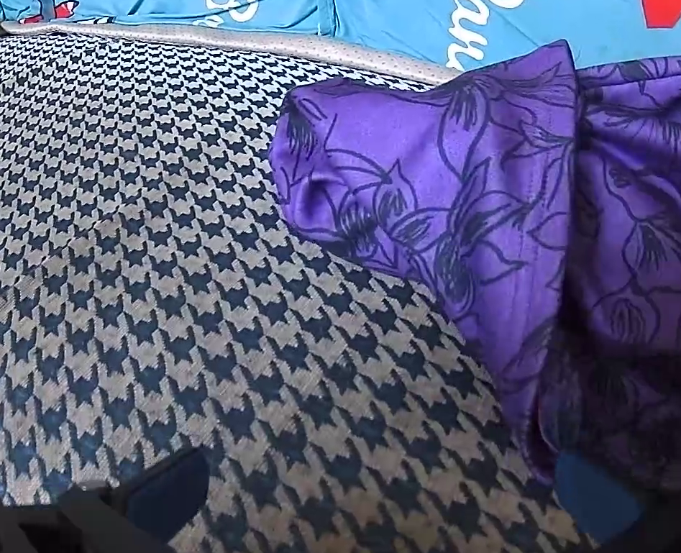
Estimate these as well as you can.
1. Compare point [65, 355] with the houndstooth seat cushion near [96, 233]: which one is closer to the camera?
point [65, 355]
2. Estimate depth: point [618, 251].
around 0.211 meters
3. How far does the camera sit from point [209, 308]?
around 0.266 meters
